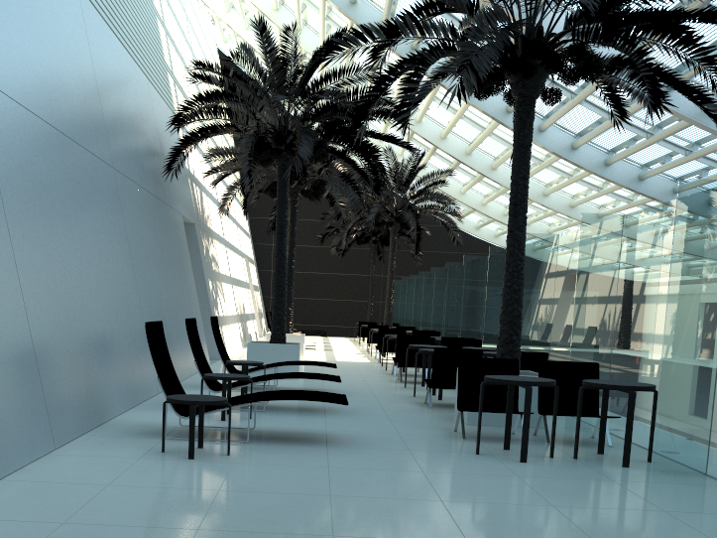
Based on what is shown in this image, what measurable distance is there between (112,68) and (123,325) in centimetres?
487

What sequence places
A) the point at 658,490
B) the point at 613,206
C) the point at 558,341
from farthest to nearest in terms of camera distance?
the point at 613,206 > the point at 558,341 > the point at 658,490

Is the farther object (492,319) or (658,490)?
(492,319)

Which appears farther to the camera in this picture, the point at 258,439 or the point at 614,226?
the point at 614,226

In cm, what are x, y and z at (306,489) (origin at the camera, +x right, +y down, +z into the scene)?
(-38, 165, 634)

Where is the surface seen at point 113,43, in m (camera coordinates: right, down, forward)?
(-3.99, -3.61, 14.61)

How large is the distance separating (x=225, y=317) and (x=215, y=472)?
1695 cm

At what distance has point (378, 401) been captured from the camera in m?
13.0

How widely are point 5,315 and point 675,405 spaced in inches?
234

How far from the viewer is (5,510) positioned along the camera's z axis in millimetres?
5200

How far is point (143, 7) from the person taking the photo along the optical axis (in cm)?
1905

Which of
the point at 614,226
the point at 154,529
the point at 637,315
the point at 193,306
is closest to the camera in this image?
the point at 154,529

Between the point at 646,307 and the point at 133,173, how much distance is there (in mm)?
8189

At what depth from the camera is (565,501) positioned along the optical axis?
6439mm

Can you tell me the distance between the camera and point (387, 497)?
20.4 ft

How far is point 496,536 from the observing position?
527cm

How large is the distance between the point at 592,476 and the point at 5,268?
536 centimetres

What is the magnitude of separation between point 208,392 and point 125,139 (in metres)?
4.22

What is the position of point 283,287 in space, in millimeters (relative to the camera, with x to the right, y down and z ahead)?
(-1468, 366, 16933)

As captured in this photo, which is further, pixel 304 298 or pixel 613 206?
pixel 304 298

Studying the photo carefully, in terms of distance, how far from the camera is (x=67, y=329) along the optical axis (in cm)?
862

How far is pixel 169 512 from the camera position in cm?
539

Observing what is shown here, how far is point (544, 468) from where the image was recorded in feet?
25.9
